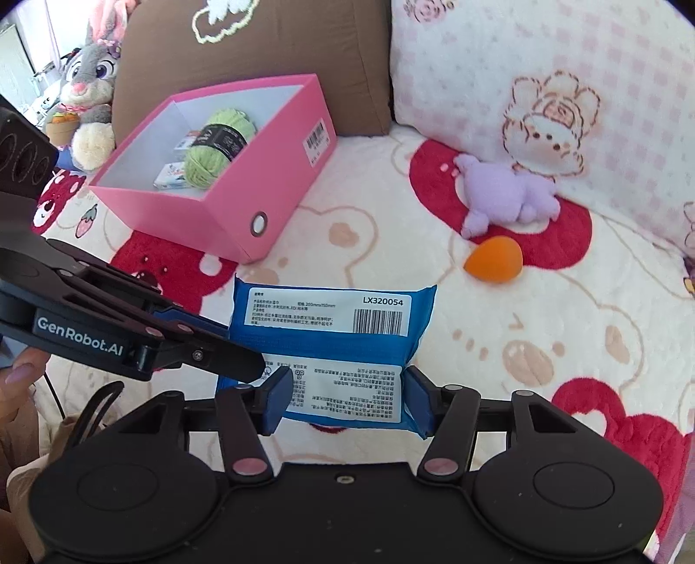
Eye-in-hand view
Of the pink box located at (225, 217) and the blue wipes packet located at (331, 339), is the latter farther from the camera? (Y/N)
N
For this image, determine the depth of the pink checked pillow located at (543, 86). I need it in inches. Tell me briefly.
Approximately 8.5 inches.
In terms of depth, which comes first from the camera: the orange egg-shaped sponge located at (494, 260) or the small white packet located at (172, 178)? Tell me briefly.
The orange egg-shaped sponge is closer to the camera.
Find the depth of the brown cushion located at (243, 56). I need it in inches. Tell me briefly.
Somewhere near 12.6 inches.
Compared to pixel (584, 406), how much farther from the lens is pixel (478, 236) in inches? Tell me briefly.
Pixel (478, 236) is farther by 3.6 inches.
Need depth of the purple plush located at (508, 198) from the camera. I need it in inches. Tell me briefly.
10.7 inches, roughly.
